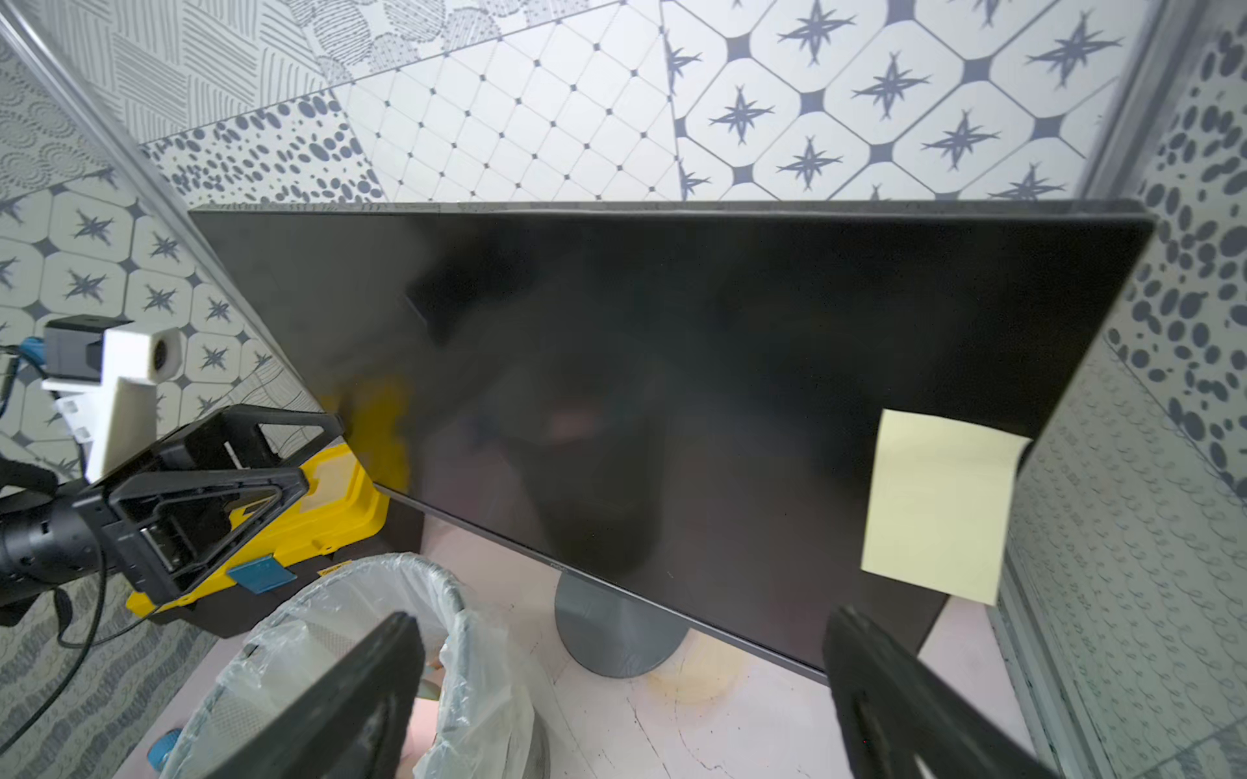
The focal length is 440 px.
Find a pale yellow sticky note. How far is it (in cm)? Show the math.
Location: (938, 502)
Endpoints: (921, 586), (957, 421)
Span in pixels = sqrt((957 - 921)^2 + (586 - 421)^2) = 169 px
Physical span: about 7.4 cm
Depth = focal length * physical span / span in pixels = 440 * 7.4 / 169 = 19.3 cm
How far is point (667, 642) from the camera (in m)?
0.56
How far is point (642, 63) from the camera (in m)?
0.45
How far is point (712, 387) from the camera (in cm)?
23.6
